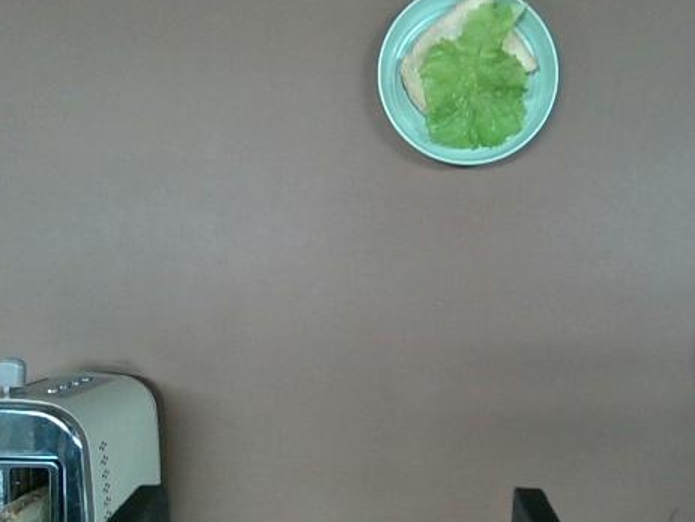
1. Could you estimate how far the surface at (653,380) is from the camera, in mm? Leave out the unit.
649
2. So how far away from us is the surface at (352,521) in this picture, in mm? Leave out the unit.
665
3. Work out how far the surface at (182,221) is from the camera's viewpoint. Answer in mm. Leave out the unit.
687
4. distance from camera to the surface at (24,413), in mm? Leave out the unit.
505
